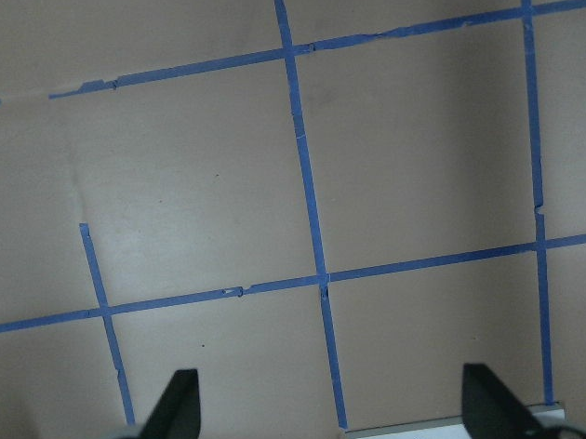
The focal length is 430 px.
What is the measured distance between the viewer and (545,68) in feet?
1.41

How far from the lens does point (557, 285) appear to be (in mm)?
471

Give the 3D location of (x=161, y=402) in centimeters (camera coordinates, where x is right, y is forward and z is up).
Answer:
(-3.7, 12.3, -5.2)

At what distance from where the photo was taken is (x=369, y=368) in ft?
1.62

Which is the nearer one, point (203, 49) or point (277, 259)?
point (203, 49)

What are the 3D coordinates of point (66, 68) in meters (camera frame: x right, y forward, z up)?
(-0.229, 0.439, 0.153)

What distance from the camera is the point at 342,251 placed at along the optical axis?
468 mm

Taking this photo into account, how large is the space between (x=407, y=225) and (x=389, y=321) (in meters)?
0.11

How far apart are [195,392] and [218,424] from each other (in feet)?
1.37

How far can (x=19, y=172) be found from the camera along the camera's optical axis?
459 mm

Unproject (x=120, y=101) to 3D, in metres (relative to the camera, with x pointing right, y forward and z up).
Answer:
(-0.177, 0.444, 0.120)

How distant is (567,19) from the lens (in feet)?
1.38

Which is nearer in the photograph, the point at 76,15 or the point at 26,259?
the point at 76,15

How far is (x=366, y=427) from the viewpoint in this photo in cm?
50.7

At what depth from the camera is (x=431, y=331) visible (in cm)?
48.4

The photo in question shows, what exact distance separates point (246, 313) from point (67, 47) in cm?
33.2

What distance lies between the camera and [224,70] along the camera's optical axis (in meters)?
0.44

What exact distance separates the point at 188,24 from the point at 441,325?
41.6cm

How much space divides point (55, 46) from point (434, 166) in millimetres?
405

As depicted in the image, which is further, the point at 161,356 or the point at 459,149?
the point at 161,356

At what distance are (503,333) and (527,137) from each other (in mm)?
216
